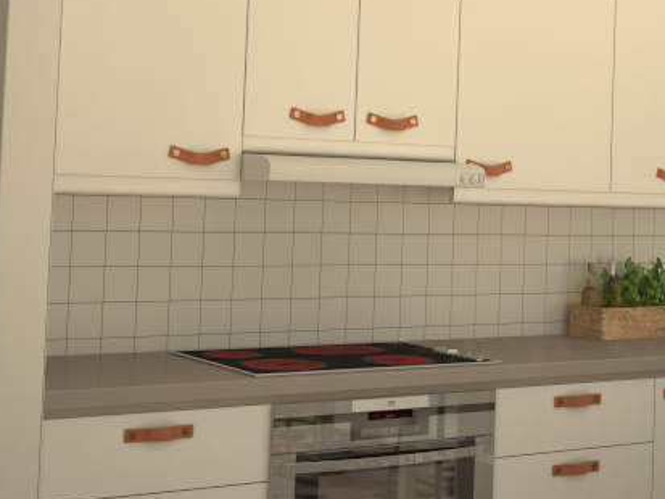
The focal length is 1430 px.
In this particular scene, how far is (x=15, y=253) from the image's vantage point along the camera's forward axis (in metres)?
3.20

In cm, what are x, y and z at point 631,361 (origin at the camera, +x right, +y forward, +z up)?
(87, 417, -33)

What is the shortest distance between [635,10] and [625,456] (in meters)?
1.39

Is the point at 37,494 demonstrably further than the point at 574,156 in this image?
No

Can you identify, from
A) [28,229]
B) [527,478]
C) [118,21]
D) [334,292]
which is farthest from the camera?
[334,292]

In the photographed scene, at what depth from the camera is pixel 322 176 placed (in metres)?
3.72

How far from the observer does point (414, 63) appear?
402cm

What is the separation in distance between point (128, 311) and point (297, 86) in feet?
2.54

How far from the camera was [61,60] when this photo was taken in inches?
138

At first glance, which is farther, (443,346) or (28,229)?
(443,346)

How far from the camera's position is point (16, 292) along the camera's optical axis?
321 centimetres

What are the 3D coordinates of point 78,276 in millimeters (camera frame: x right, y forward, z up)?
(-677, 3918, -67)

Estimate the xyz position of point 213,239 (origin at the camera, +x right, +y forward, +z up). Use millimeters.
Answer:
(-336, 4111, 32)

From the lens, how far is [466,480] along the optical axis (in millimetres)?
3908

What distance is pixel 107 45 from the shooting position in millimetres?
3562

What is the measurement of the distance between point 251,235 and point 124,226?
389mm

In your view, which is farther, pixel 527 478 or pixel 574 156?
pixel 574 156

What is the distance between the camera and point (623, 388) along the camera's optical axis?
4.20m

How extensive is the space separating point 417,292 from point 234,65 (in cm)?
109

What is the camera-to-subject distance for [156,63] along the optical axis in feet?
11.9

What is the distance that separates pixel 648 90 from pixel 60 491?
224cm

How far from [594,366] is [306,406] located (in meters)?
0.93

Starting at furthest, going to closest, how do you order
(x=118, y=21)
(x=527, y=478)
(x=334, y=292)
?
(x=334, y=292), (x=527, y=478), (x=118, y=21)
